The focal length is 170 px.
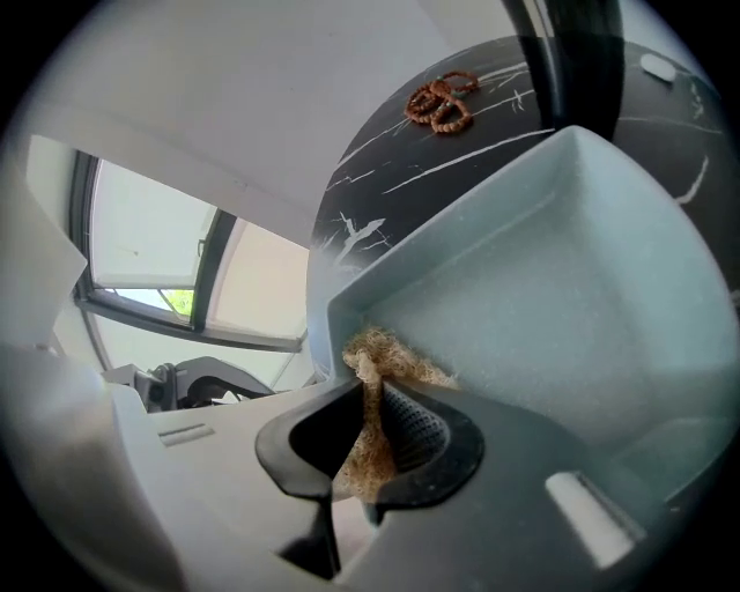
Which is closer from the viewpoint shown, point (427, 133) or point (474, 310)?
point (474, 310)

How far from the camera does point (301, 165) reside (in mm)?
456

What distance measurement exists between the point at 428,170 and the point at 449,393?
0.603ft

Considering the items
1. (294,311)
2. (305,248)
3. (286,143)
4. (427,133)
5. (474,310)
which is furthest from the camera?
(294,311)

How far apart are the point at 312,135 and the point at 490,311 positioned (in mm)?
635

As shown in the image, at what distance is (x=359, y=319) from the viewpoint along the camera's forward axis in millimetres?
144

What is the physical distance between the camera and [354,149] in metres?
0.279

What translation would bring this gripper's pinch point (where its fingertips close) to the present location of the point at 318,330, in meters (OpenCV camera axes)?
(-0.055, -0.009, 0.091)

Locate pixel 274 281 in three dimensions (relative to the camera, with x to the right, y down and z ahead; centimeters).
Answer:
(-60.2, -6.7, 101.0)

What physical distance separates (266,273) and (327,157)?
752 mm

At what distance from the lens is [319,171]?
1.619ft

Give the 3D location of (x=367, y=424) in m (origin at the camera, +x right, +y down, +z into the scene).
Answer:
(-0.003, 0.088, 0.099)

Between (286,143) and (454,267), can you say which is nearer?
(454,267)

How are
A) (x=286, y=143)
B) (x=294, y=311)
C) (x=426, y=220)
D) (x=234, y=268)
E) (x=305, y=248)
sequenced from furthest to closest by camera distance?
(x=294, y=311) > (x=234, y=268) > (x=305, y=248) > (x=286, y=143) > (x=426, y=220)

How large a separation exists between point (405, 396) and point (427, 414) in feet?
0.055

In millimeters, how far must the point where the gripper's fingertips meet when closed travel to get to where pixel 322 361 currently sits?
89

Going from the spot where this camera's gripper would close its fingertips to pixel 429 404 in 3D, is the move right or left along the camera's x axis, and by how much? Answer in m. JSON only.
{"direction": "right", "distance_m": 0.033}

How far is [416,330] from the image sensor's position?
113mm

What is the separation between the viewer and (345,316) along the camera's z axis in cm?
14.0

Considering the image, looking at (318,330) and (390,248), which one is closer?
(390,248)

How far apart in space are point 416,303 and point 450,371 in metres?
0.050

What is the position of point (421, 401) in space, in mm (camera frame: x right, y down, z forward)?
(23, 50, 71)

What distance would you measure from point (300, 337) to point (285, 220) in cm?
115.5

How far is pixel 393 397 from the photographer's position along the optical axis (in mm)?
89

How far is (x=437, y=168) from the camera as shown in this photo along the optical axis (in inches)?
5.46

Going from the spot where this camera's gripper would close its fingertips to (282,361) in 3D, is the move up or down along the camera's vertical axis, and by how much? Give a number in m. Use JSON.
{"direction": "down", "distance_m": 0.576}

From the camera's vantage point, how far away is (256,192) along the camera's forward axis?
17.29 inches
